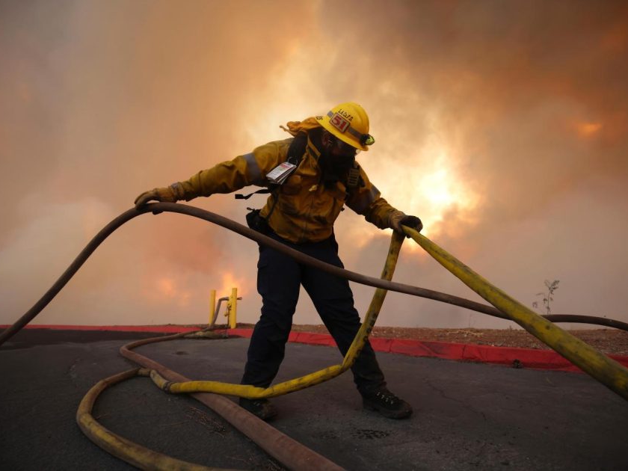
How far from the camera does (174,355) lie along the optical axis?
4205 mm

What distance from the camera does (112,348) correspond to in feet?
15.2

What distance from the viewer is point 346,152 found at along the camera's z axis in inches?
92.5

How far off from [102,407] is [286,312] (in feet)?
3.96

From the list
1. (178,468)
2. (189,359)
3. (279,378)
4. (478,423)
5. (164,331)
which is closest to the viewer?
(178,468)

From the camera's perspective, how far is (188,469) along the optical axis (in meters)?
1.30

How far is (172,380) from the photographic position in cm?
251

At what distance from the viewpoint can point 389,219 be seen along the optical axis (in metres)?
2.38

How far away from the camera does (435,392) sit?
2614 millimetres

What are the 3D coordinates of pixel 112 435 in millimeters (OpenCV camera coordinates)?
(-872, 865, 1602)

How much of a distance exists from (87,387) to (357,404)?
1.97 m

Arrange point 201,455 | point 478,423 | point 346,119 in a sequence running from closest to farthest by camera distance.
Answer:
point 201,455
point 478,423
point 346,119

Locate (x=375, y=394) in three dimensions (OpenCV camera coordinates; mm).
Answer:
(367, 945, 2208)

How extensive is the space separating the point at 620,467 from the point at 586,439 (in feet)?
0.92

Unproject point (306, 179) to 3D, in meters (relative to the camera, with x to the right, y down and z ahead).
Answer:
(-0.05, -0.36, 2.35)

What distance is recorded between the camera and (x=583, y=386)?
2.74 m

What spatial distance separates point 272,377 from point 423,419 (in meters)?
0.91

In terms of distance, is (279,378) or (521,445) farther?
(279,378)

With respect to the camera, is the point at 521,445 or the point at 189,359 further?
the point at 189,359

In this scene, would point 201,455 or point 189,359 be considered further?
point 189,359

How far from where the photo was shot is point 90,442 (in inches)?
67.3

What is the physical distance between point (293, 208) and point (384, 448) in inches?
55.4

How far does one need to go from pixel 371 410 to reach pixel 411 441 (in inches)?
18.8
